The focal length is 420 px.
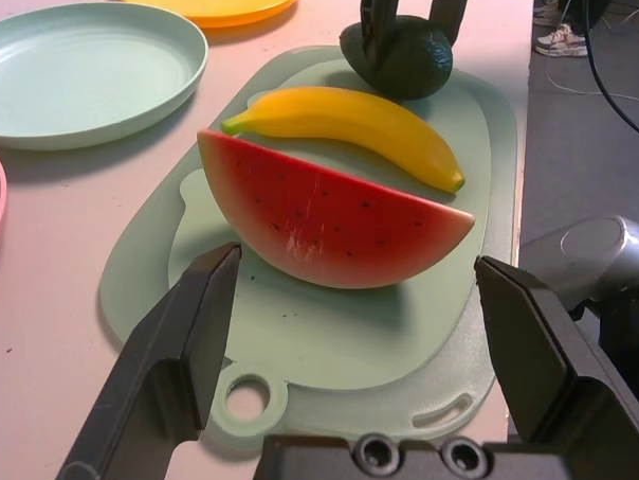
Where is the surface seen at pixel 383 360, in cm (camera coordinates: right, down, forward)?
(3.1, 5.8, 20.0)

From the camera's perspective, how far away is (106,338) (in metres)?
0.208

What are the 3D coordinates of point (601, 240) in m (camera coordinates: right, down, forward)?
(0.299, 0.000, 0.437)

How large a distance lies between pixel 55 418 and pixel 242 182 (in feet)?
0.438

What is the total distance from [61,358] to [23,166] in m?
0.154

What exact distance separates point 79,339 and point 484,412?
19.6 cm

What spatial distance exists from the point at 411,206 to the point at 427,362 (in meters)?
0.080

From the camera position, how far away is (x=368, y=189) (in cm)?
17.2

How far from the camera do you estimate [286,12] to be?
1.432 feet

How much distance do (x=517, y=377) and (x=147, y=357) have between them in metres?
0.081

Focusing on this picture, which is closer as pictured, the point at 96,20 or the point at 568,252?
the point at 96,20

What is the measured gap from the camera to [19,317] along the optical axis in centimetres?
21.4

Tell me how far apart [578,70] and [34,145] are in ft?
7.305

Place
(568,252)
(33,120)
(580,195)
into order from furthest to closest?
(580,195) → (568,252) → (33,120)

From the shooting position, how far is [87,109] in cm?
31.3

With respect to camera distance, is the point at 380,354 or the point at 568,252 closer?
the point at 380,354

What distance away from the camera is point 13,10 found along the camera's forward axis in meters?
0.408

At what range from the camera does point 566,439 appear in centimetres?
8.2

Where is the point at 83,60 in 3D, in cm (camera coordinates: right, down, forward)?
(-19.9, -15.0, 35.1)

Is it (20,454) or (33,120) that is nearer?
(20,454)

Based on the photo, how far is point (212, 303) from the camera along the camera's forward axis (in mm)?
99

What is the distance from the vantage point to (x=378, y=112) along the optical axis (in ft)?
0.913

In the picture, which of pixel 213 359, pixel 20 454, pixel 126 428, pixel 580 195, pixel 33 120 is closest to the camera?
pixel 126 428
